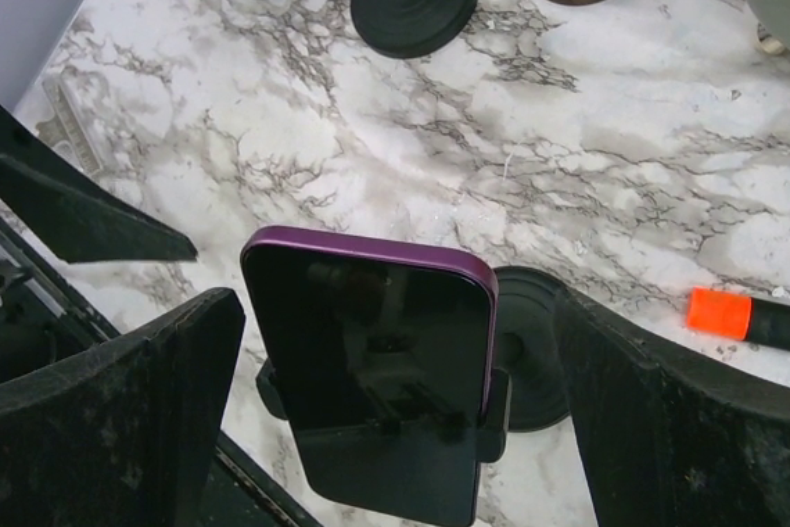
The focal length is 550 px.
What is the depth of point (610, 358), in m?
0.103
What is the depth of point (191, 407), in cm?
11.5
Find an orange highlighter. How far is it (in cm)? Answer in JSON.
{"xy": [722, 314], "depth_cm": 32.8}
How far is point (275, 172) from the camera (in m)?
0.479
